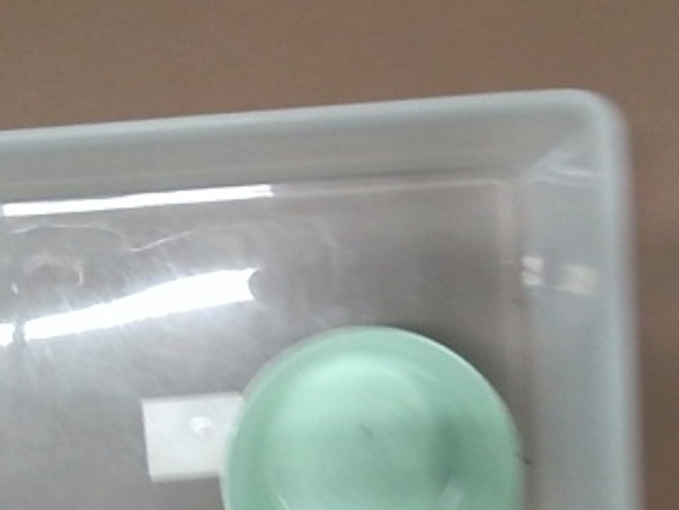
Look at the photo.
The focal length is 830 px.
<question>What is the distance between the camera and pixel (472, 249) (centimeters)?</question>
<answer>about 37.6 centimetres</answer>
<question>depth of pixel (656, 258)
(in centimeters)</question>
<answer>about 37.8 centimetres</answer>
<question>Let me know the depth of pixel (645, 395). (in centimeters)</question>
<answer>about 37.5 centimetres</answer>
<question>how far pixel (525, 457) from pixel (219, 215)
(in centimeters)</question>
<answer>about 17.7 centimetres</answer>
